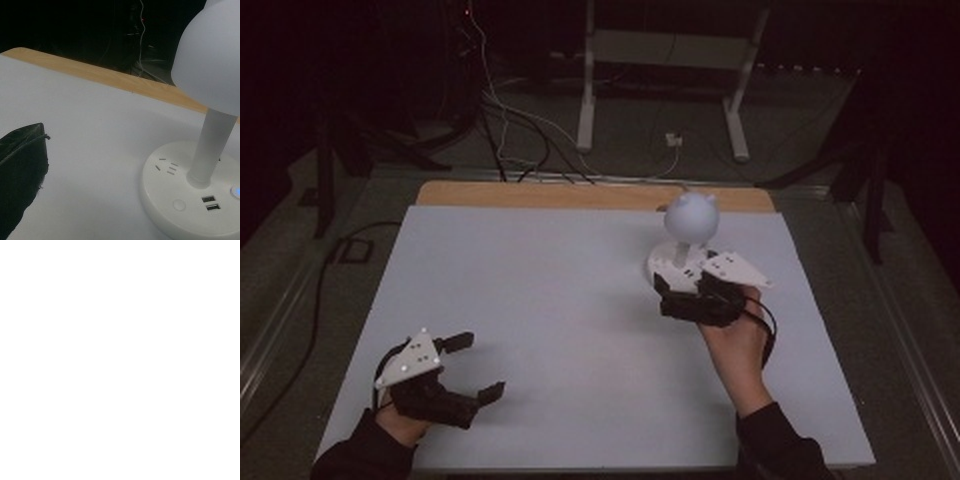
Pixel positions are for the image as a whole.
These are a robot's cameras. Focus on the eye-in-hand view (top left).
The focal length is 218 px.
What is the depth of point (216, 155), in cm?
19.1
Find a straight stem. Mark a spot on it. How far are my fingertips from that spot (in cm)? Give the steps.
Where the fingertips would meet: pixel (146, 132), depth ≈ 11.2 cm
Straight stem: pixel (212, 147), depth ≈ 18.5 cm
Forward = object depth - fingertip depth = 18.5 - 11.2 = 7.3 cm
Right of the fingertips ≈ 6.2 cm
Down from the fingertips ≈ 1.7 cm
Distance = √(forward² + right² + down²) = √(7.3² + 6.2² + 1.7²) = 9.7 cm
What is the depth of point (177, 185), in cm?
21.8
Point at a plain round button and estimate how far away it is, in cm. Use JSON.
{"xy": [178, 205], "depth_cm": 20.1}
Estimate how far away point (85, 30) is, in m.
1.644
